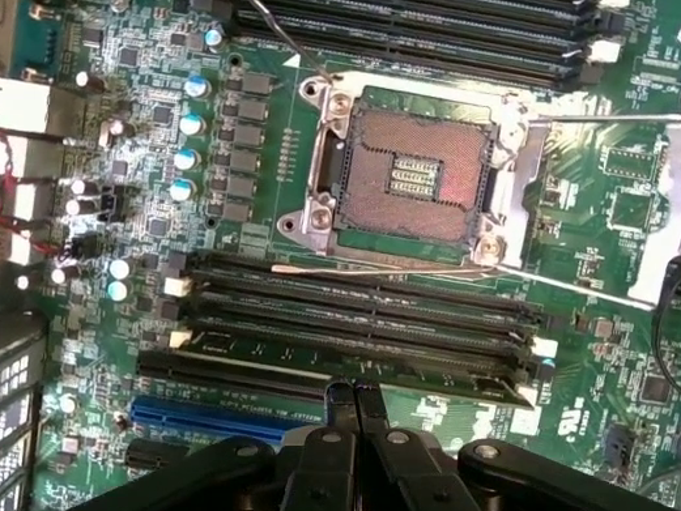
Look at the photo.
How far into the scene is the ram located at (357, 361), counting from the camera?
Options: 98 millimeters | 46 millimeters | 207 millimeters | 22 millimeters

207 millimeters

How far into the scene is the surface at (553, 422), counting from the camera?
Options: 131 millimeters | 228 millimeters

228 millimeters

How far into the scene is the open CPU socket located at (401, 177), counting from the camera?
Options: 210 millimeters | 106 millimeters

210 millimeters

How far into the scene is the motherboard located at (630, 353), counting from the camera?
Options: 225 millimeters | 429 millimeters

225 millimeters

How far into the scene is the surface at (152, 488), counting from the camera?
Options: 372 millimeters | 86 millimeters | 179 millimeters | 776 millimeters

86 millimeters

